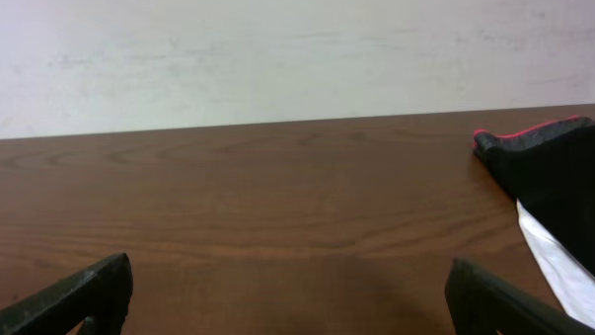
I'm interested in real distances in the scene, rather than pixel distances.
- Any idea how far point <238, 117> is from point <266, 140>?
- 3.6 inches
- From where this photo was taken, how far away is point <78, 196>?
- 17.5 inches
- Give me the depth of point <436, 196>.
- 15.5 inches
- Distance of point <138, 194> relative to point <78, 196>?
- 3.6 inches
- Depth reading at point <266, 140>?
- 21.7 inches
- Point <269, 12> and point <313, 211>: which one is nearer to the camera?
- point <313, 211>
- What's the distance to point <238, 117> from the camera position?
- 23.7 inches
